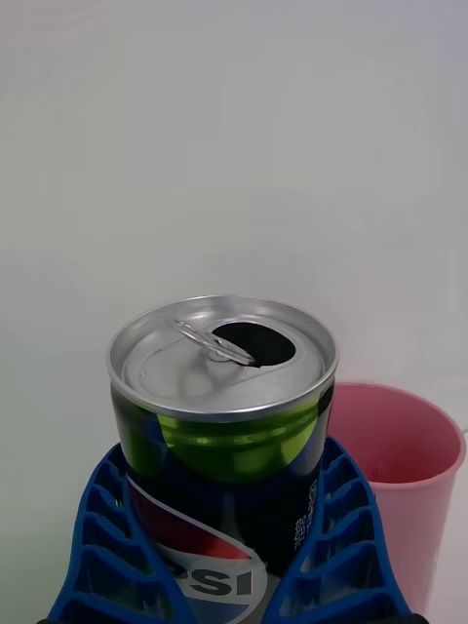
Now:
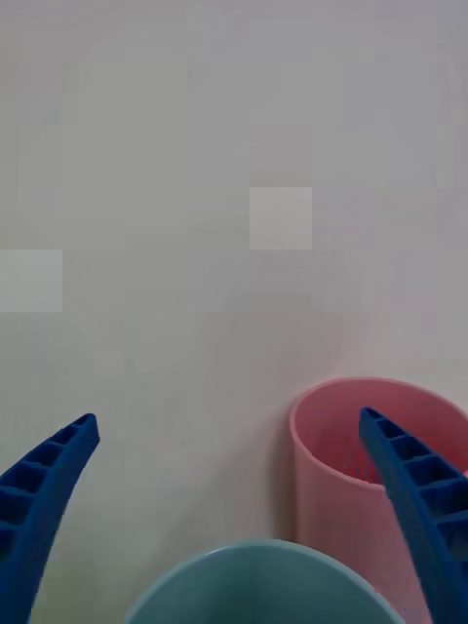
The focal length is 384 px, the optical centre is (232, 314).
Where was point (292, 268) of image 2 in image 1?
[287, 273]
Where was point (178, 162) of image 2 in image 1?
[183, 168]
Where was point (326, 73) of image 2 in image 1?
[323, 91]
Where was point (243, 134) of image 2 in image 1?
[244, 144]
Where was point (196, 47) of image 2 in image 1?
[203, 62]
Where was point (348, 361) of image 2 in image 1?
[338, 365]
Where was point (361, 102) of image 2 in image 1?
[355, 119]
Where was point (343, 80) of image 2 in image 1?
[339, 98]
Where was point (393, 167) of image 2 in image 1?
[384, 181]
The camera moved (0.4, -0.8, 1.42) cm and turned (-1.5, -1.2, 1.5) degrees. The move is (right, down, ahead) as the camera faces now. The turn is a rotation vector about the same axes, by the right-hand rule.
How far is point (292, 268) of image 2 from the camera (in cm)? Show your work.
Match in image 1: (287, 273)
Lens distortion: small
Without the rotation = (287, 273) rotated by (1.5, 1.2, -1.5) degrees = (294, 261)
Parallax in y = 261 − 268 = -7 px, too small to triangulate
Depth ≈ 35.8 cm
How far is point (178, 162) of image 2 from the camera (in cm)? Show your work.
Match in image 1: (183, 168)
Lens distortion: small
Without the rotation = (183, 168) rotated by (1.5, 1.2, -1.5) degrees = (187, 158)
Parallax in x = 187 − 178 = 9 px, too small to triangulate
Depth ≈ 27.9 cm
